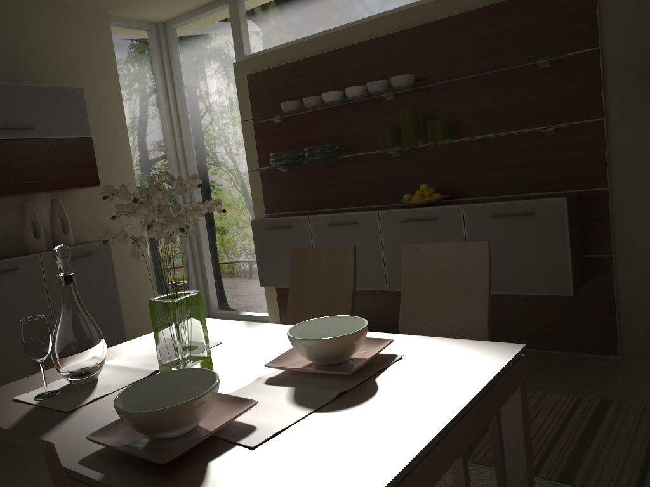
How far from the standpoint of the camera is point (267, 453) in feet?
3.72

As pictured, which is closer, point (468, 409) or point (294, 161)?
point (468, 409)

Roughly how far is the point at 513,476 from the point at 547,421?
1.30 meters

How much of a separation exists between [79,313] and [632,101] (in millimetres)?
3091

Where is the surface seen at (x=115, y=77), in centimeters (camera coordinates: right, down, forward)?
(-187, -149, 505)

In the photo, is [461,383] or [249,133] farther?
[249,133]

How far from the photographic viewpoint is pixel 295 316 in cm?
253

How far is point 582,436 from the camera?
2569mm

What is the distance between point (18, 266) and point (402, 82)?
2979mm

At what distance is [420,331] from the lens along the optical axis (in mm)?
2162

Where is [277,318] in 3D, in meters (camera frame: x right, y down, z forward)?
(-0.43, 0.69, 5.17)

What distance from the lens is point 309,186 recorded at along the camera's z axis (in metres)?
4.64

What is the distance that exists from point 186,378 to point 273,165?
326 centimetres

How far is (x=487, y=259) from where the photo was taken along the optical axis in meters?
2.05

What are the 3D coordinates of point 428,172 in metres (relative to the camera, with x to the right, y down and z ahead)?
(0.74, -0.51, 3.99)

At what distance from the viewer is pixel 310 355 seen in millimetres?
1523

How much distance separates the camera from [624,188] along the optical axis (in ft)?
10.9

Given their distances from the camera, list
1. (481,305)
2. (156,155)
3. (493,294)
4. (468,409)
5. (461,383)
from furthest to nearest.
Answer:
(156,155)
(493,294)
(481,305)
(461,383)
(468,409)

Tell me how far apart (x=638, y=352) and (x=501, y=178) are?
1349 millimetres

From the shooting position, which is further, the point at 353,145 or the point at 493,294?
the point at 353,145

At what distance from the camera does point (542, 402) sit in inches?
117

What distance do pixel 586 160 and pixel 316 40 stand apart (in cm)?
222

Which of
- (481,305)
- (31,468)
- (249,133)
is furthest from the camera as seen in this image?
(249,133)
